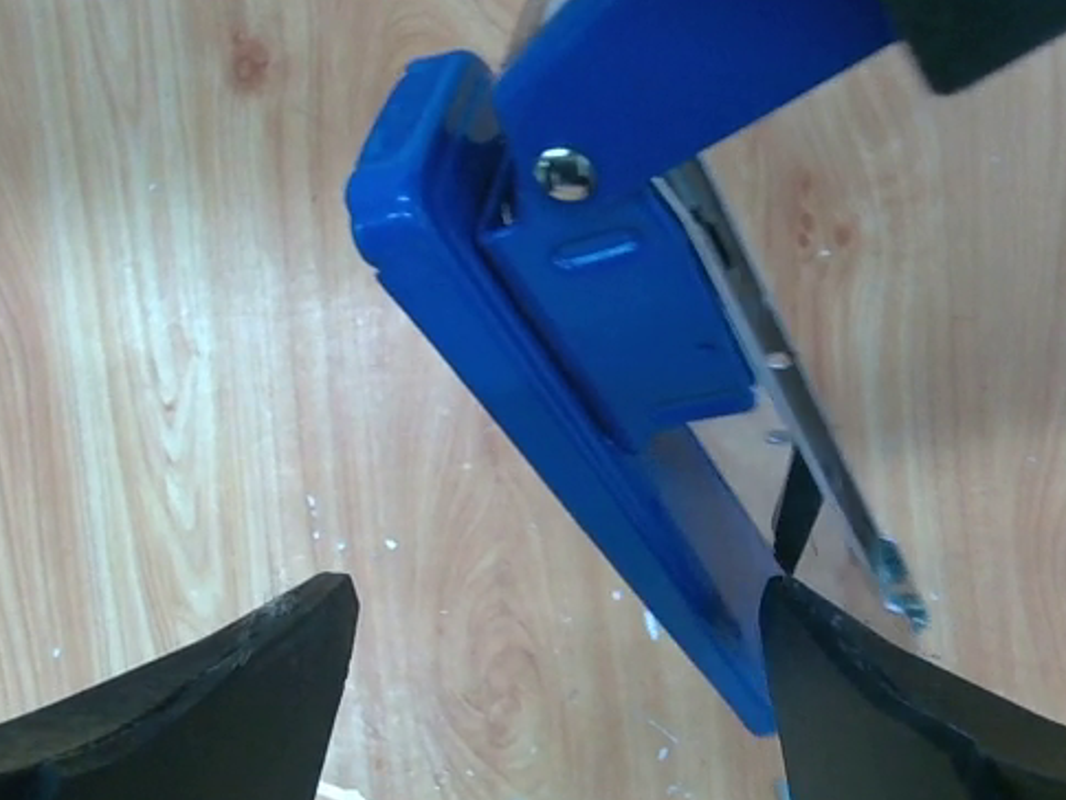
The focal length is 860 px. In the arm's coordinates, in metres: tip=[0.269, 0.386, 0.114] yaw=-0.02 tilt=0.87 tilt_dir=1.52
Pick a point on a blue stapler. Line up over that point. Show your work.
Blue stapler: pixel (537, 209)
Going straight down, the gripper lands at: (556, 556)
Offset right in the picture ≈ -0.001 m
Offset up in the picture ≈ 0.048 m
Picture right, in the arm's axes = (cos(yaw), sin(yaw)) = (cos(-0.02), sin(-0.02)) = (1.000, -0.020)
Picture up, in the arm's axes = (-sin(yaw), cos(yaw)) = (0.020, 1.000)
Move = offset right × picture right + offset up × picture up = -0.001 × (1.000, -0.020) + 0.048 × (0.020, 1.000) = (0.000, 0.048) m
New position = tip + move = (0.269, 0.386) + (0.000, 0.048) = (0.269, 0.434) m
Length of the move = √(0.000² + 0.048²) = 0.048 m
Lined up already (within 0.02 m)? 0.048 ≥ 0.02, so no
